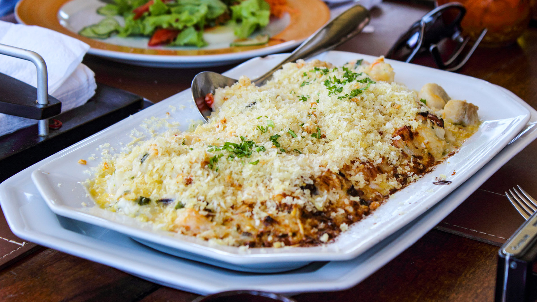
What is the real-world size of the sliced cucumber @ (101, 28) at its longest, in millimetres? Tell me briefly.
around 45 mm
How far is the metal serving spoon @ (303, 51) away from the sliced cucumber @ (101, 28), in millimetres? Tell me briefly.
About 244 mm apart.
What's the camera's distance to the metal serving spoon, in millimetres? Tell me briefly.
Maybe 495 mm.
